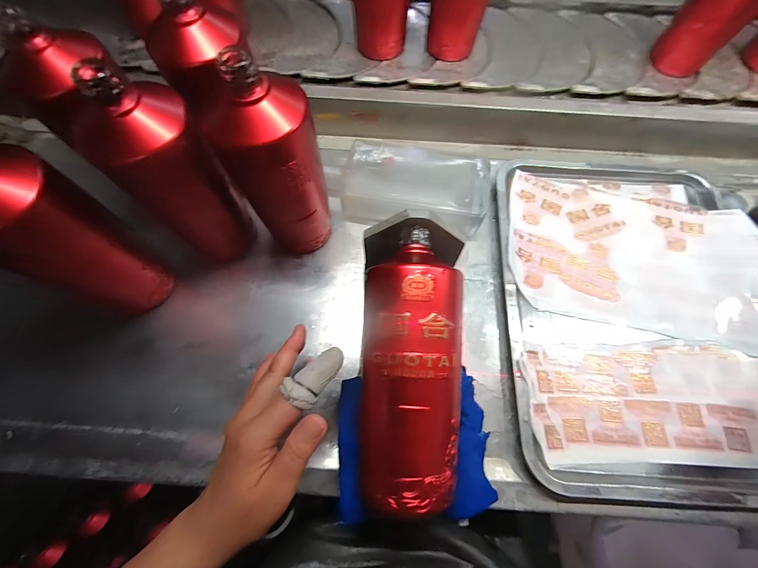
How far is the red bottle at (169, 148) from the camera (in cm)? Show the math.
Edges: (71, 76), (252, 225)
Physical size ≈ 22.7 cm
Size in pixels = √((252 − 71)² + (225 − 76)²) = 234 px
Focal length ≈ 330 px
Distance = focal length × physical size ÷ size in pixels = 330 × 22.7 ÷ 234 = 32.0 cm
